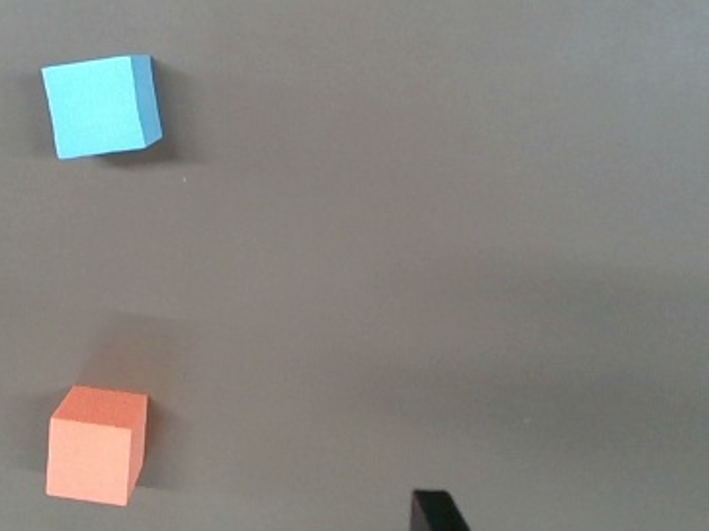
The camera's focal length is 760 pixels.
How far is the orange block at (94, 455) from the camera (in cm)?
56.1
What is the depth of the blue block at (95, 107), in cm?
50.2
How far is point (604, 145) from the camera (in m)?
0.527
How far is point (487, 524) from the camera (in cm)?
59.8
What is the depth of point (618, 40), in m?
0.511
